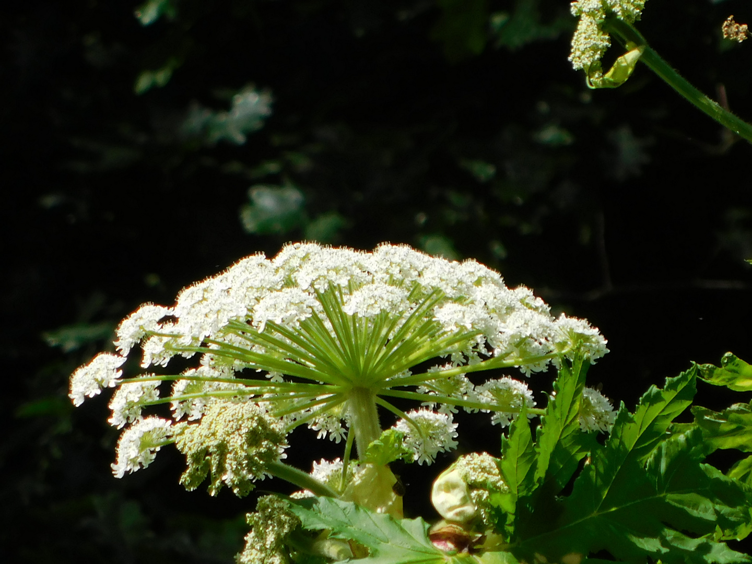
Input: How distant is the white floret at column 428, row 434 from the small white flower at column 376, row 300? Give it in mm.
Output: I get 128 mm.
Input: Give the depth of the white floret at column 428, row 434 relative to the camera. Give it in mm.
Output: 1015 mm.
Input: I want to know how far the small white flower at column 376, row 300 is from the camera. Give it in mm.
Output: I'd say 955 mm.
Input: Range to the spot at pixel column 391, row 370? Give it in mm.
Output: Its depth is about 990 mm.
